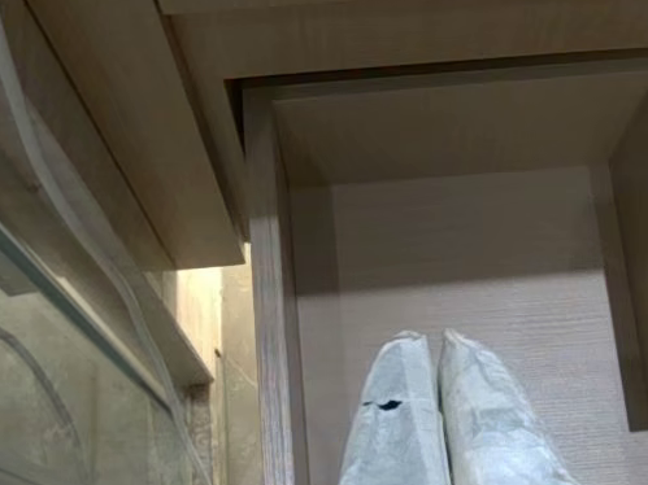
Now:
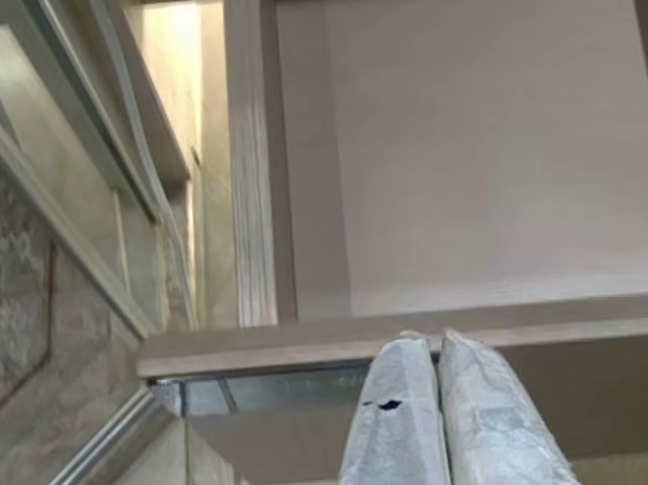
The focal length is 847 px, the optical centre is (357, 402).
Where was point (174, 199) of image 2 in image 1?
[195, 400]
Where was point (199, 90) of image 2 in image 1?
[221, 287]
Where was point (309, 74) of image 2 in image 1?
[330, 365]
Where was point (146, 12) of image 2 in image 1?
[182, 273]
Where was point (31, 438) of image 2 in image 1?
out of view
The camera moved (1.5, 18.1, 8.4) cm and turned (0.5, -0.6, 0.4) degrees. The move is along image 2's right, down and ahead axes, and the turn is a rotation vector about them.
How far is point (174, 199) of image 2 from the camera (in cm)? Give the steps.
In image 1: (195, 400)
Lens distortion: small
With the camera's turn undone = (195, 400) rotated by (-0.5, 0.6, -0.4) degrees = (204, 408)
Parallax in y = 408 − 199 = 209 px
Pixels from centre = 408 − 402 = 6 px
Depth = (focal length × move down − pixels from centre × move ahead) / parallax = (847 × 18.1 − 6 × 8.4) / 209 = (15330.7 − 50.4) / 209 = 15280.3 / 209 = 73.1 cm
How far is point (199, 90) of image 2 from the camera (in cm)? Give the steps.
In image 1: (221, 287)
Lens distortion: small
With the camera's turn undone = (221, 287) rotated by (-0.5, 0.6, -0.4) degrees = (229, 296)
Parallax in y = 296 − 90 = 206 px
Pixels from centre = 296 − 402 = -106 px
Depth = (focal length × move down − pixels from centre × move ahead) / parallax = (847 × 18.1 − (-106) × 8.4) / 206 = (15330.7 − (-890.4)) / 206 = 16221.1 / 206 = 78.7 cm
